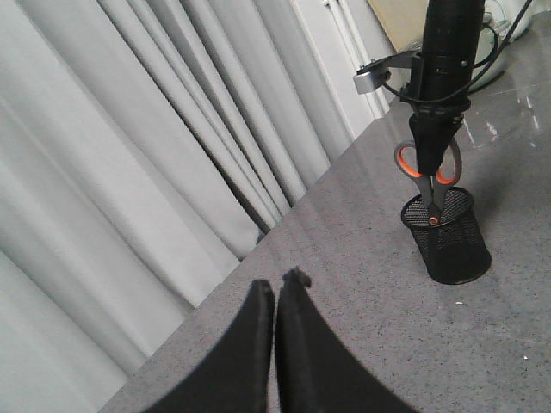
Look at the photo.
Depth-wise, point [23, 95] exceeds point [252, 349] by 544 millimeters.
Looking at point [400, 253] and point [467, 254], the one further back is point [400, 253].
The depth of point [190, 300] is 785 millimeters.
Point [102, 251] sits 671 millimeters from the camera.
